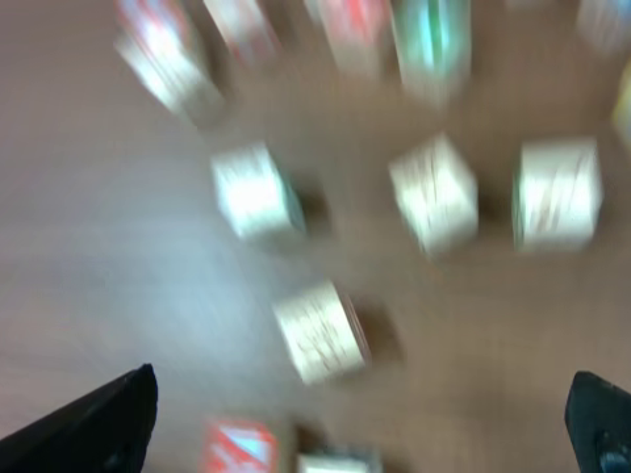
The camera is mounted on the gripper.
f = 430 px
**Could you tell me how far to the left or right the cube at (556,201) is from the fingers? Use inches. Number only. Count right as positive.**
+3.5

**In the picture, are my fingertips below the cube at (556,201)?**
yes

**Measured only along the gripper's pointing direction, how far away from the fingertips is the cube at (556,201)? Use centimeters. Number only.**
11.1

